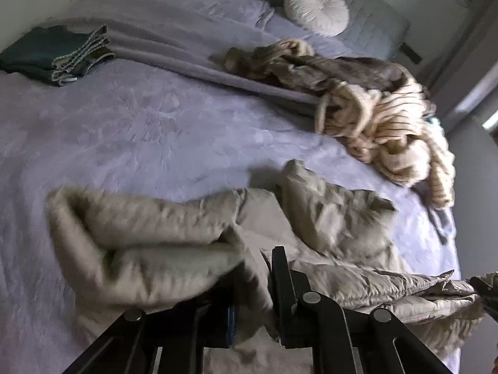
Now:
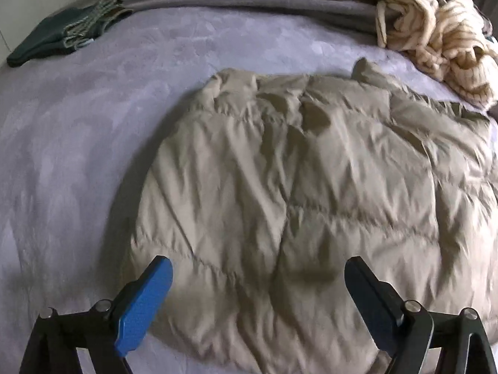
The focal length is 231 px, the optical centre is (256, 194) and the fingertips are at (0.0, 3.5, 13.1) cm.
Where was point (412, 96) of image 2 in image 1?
[325, 192]
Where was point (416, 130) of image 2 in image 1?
[316, 235]
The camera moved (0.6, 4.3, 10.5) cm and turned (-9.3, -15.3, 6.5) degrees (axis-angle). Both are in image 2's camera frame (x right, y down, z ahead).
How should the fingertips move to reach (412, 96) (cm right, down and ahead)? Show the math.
Same point in image 1: (325, 192)
Lens distortion: too large to triangulate
Estimated depth ≈ 22.1 cm
Right of the camera ≈ 19.5 cm
Down from the camera ≈ -12.2 cm
From the fingertips = (right, down, depth) - fingertips = (19.5, -12.2, 22.1) - (0.0, 3.5, 13.1) = (19.5, -15.7, 9.0) cm
Between the fingers? no
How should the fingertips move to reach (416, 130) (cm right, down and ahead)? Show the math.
Same point in image 1: (316, 235)
Lens distortion: too large to triangulate
Estimated depth ≈ 18.7 cm
Right of the camera ≈ 16.3 cm
Down from the camera ≈ -6.5 cm
From the fingertips = (right, down, depth) - fingertips = (16.3, -6.5, 18.7) - (0.0, 3.5, 13.1) = (16.3, -10.0, 5.6) cm
Between the fingers? no
